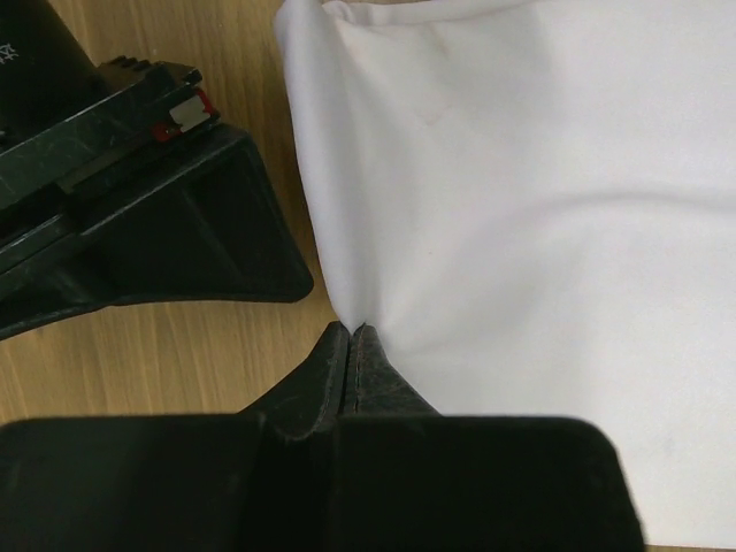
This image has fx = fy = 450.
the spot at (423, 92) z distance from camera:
20 cm
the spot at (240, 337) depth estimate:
22 cm
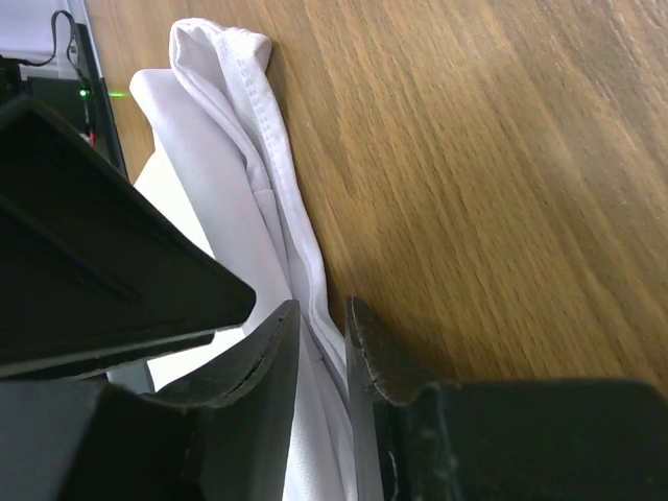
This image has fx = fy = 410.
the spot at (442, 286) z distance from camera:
12 cm
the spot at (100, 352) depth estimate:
10 cm
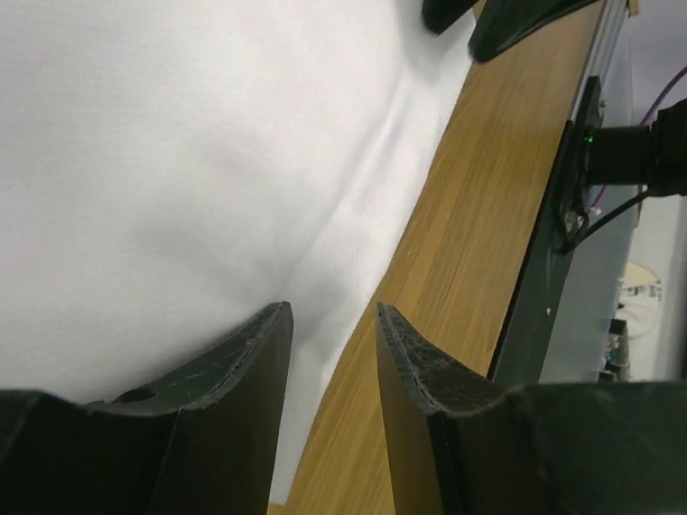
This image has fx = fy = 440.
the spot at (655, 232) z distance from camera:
193 cm
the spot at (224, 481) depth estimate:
7 cm
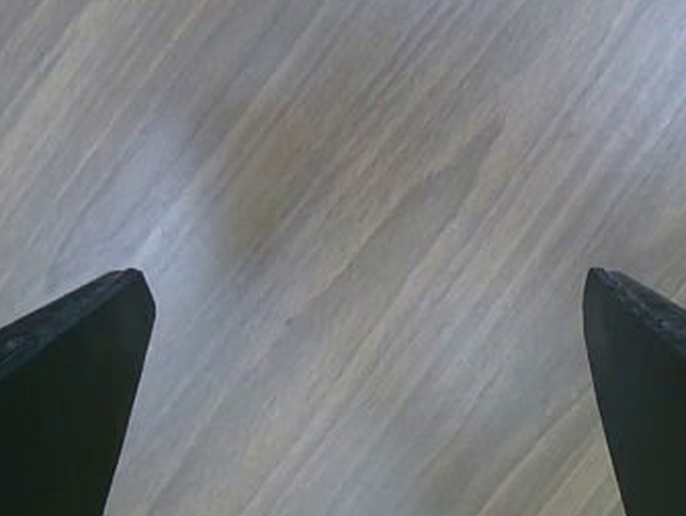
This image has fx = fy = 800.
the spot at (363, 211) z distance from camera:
26 cm
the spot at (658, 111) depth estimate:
25 cm
